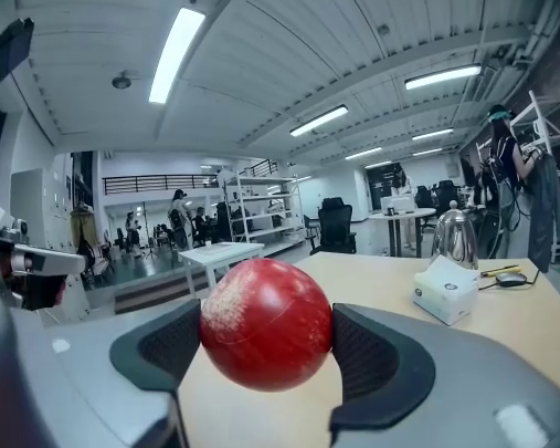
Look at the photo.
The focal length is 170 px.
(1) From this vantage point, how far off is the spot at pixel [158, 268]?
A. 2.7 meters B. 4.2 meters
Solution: A. 2.7 meters
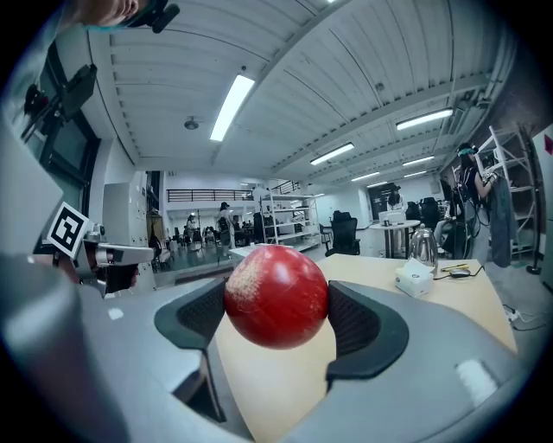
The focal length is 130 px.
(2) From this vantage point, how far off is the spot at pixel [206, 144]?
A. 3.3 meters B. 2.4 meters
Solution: B. 2.4 meters
